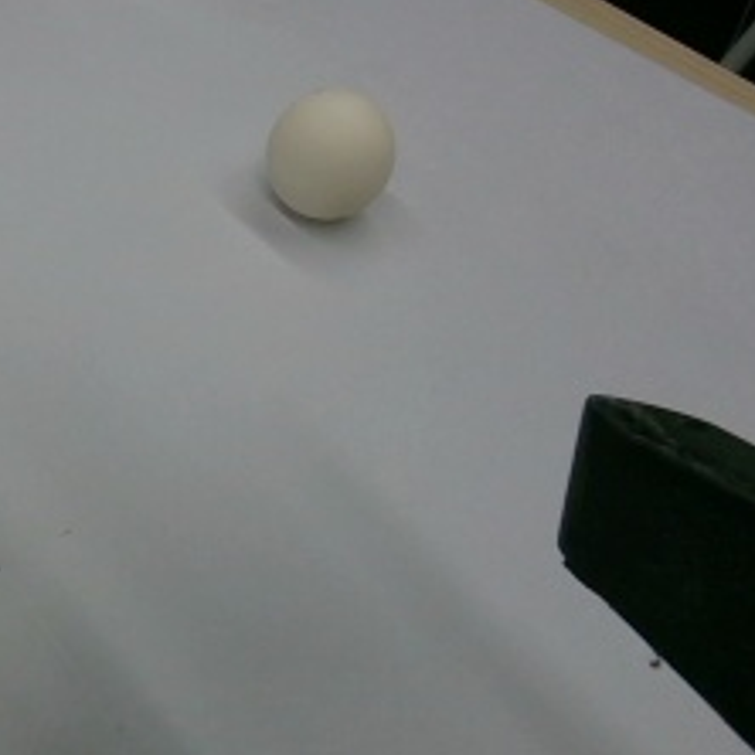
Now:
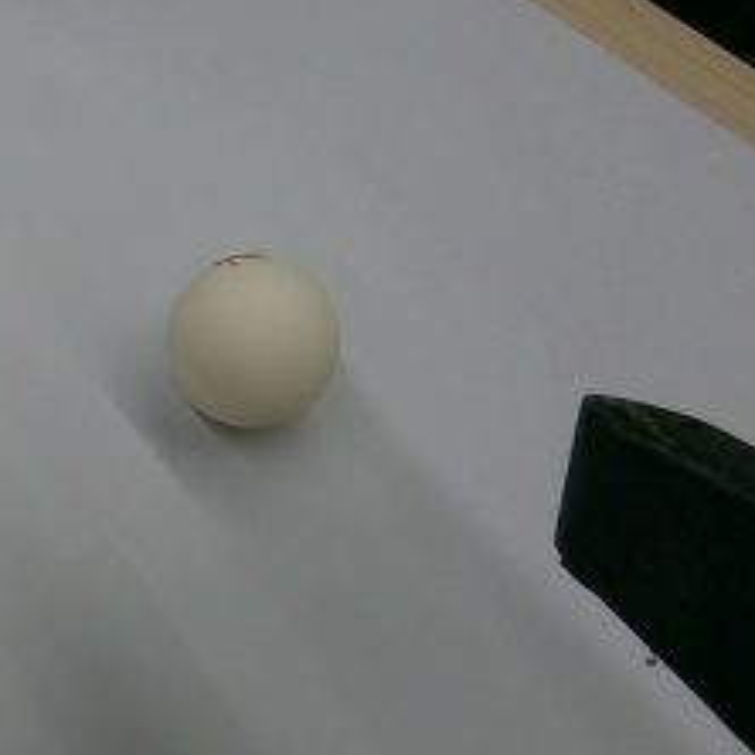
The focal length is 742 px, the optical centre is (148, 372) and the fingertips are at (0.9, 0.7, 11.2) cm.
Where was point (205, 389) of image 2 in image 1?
[297, 180]
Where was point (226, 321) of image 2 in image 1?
[316, 126]
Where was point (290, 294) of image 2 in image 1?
[362, 109]
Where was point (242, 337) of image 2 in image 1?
[326, 145]
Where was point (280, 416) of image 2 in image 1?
[348, 209]
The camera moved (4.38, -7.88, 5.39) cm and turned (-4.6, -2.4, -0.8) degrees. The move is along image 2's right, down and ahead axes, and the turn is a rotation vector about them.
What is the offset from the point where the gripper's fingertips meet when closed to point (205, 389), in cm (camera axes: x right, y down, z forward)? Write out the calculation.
Match in image 1: (297, 180)
Lens distortion: small
Corrected for the turn = (297, 180) rotated by (4.6, 2.4, 0.8) degrees = (337, 115)
Disparity in y = 115 - 389 = -274 px
Pixels from centre = 115 - 372 = -257 px
Depth = (focal length · move down - pixels from centre · move ahead) / disparity = (742 · (-7.88) - (-257) · 5.39) / (-274) = (-5846.96 - (-1385.23)) / (-274) = -4461.73 / (-274) = 16.3 cm
Right of the camera = (x - centre x) · depth / focal length = (205 - 148) · 16.3 / 742 = 1.3 cm
Down from the camera = (y - centre y) · depth / focal length = (389 - 372) · 16.3 / 742 = 0.4 cm
Offset = (right, down, depth) - fingertips = (1.3, 0.4, 16.3) - (0.9, 0.7, 11.2) = (0.4, -0.3, 5.1) cm
Would closing now pinch that exact spot? no
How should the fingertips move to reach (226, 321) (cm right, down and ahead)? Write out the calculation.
Match in image 1: (316, 126)
Lens distortion: small
Corrected for the turn = (316, 126) rotated by (4.6, 2.4, 0.8) degrees = (359, 58)
Disparity in y = 58 - 321 = -263 px
Pixels from centre = 58 - 372 = -314 px
Depth = (focal length · move down - pixels from centre · move ahead) / disparity = (742 · (-7.88) - (-314) · 5.39) / (-263) = (-5846.96 - (-1692.46)) / (-263) = -4154.5 / (-263) = 15.8 cm
Right of the camera = (x - centre x) · depth / focal length = (226 - 148) · 15.8 / 742 = 1.7 cm
Down from the camera = (y - centre y) · depth / focal length = (321 - 372) · 15.8 / 742 = -1.1 cm
Offset = (right, down, depth) - fingertips = (1.7, -1.1, 15.8) - (0.9, 0.7, 11.2) = (0.8, -1.8, 4.6) cm
Would closing now pinch that exact spot? no
